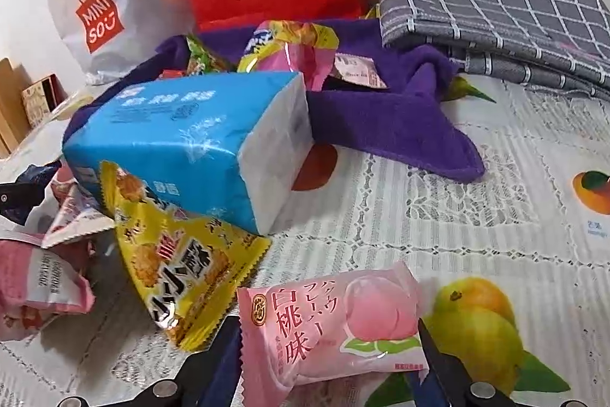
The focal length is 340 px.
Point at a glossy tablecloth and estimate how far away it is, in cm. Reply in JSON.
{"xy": [591, 304], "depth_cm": 12.8}
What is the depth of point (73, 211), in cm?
13.8
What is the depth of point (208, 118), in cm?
15.3
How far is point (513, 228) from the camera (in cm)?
16.4
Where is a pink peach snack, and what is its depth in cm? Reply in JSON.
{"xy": [334, 336], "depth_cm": 9.7}
